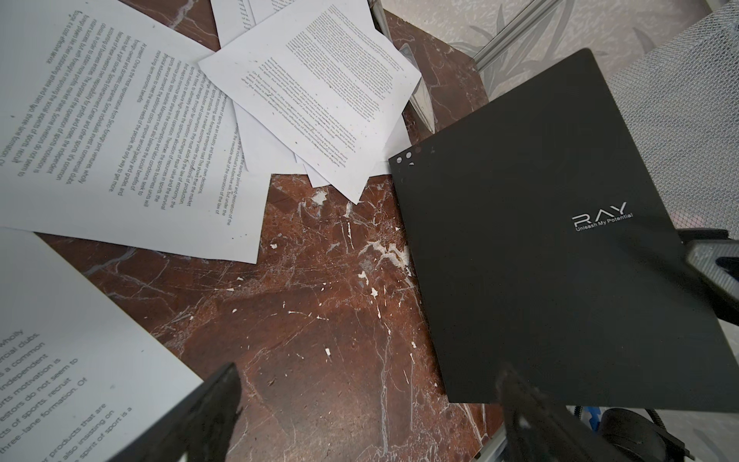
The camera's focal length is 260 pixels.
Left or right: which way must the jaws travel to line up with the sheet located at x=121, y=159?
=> Left, I think.
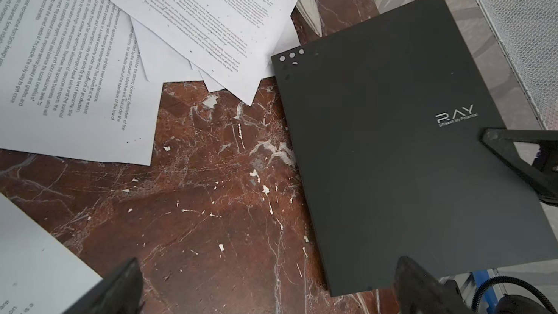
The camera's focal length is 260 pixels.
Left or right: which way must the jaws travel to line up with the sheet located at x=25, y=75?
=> Left, I think.
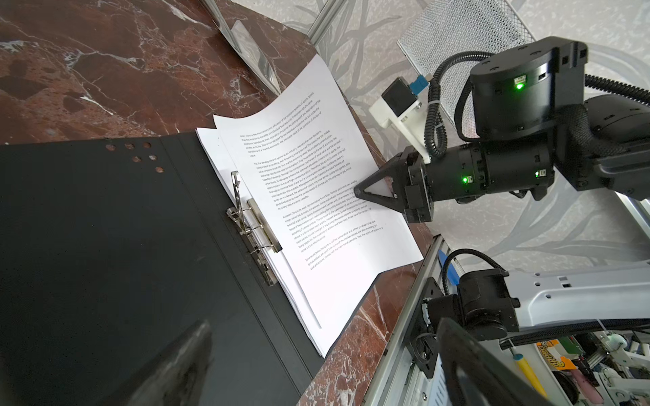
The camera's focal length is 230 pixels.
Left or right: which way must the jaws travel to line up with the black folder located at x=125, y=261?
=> Left, I think.
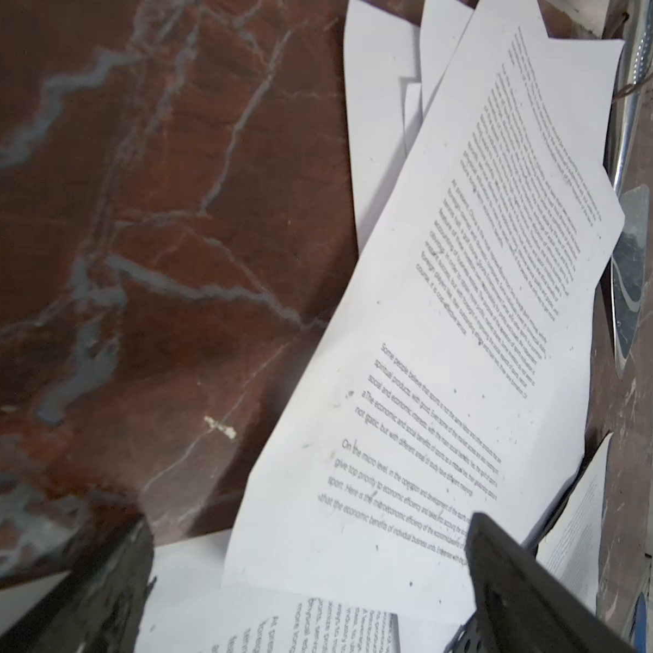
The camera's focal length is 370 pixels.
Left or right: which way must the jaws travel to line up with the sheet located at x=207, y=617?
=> Left, I think.
